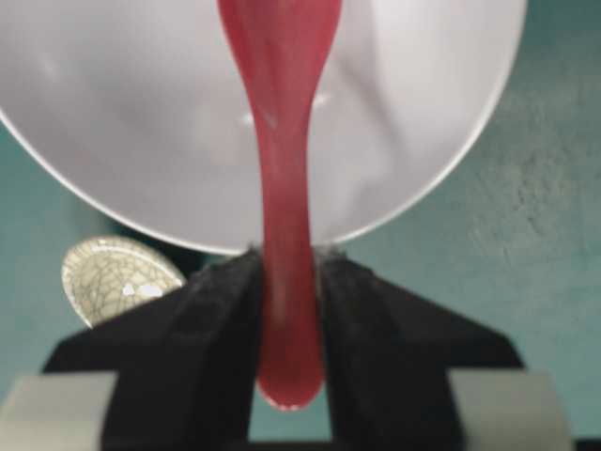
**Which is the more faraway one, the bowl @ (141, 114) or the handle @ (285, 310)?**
the bowl

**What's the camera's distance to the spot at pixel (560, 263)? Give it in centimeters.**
25.9 cm

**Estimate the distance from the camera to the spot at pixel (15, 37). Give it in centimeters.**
19.5 cm

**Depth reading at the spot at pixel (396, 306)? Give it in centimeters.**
10.2 cm

